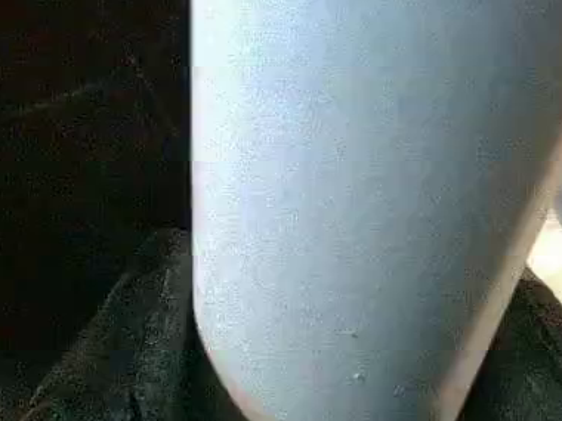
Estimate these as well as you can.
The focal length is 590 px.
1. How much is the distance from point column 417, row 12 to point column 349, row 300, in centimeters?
Approx. 3 cm
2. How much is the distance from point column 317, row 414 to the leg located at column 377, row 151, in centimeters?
Approx. 4 cm
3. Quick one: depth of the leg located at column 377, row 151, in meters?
Approx. 0.05 m
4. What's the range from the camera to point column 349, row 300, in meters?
Approx. 0.06 m
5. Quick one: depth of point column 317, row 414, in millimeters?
Approx. 72 mm
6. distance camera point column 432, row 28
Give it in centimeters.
Approx. 5 cm
